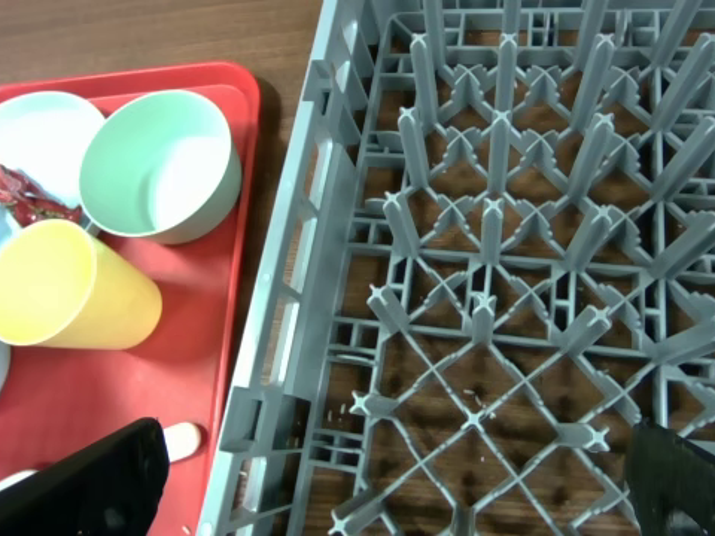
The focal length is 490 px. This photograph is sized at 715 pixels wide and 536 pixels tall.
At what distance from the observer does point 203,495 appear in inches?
12.46

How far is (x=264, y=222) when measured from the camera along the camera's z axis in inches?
14.66

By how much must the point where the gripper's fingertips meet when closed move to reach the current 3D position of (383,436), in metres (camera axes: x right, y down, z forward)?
(0.009, 0.069, 0.200)

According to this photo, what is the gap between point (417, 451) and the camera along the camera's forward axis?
285mm

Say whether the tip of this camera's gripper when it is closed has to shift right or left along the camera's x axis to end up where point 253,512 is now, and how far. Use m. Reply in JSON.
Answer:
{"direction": "left", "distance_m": 0.058}

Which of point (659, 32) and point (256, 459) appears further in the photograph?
point (659, 32)

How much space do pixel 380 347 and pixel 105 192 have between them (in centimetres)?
24.1

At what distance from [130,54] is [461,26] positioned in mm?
311

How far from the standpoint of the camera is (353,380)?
31.1 centimetres

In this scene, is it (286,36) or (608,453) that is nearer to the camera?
(608,453)

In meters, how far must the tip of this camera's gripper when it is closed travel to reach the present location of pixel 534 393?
0.211

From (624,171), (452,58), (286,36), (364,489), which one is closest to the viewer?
(364,489)

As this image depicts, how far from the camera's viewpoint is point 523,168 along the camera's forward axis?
1.067 feet

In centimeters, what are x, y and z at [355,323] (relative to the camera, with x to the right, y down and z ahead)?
(-0.1, 3.6, 31.5)

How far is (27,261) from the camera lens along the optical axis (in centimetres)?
31.9

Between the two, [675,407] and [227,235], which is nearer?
[675,407]

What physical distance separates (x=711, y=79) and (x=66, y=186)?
505 mm

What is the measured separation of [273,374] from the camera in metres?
0.263

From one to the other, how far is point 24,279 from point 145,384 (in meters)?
0.102

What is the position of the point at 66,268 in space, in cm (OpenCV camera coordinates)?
(-19.2, 0.0, 33.5)

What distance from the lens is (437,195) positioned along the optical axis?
330mm

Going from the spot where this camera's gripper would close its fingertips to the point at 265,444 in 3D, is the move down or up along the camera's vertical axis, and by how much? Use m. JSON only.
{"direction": "down", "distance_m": 0.054}

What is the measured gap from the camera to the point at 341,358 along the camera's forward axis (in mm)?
311

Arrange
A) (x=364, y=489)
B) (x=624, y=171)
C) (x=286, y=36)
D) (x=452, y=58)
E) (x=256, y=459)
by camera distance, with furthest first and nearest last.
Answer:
(x=286, y=36)
(x=452, y=58)
(x=624, y=171)
(x=364, y=489)
(x=256, y=459)

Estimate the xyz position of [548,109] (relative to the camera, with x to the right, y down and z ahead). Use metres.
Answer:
(0.139, -0.115, 0.339)

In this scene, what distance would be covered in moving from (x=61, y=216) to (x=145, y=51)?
17.8cm

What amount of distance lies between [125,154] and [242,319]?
16.3cm
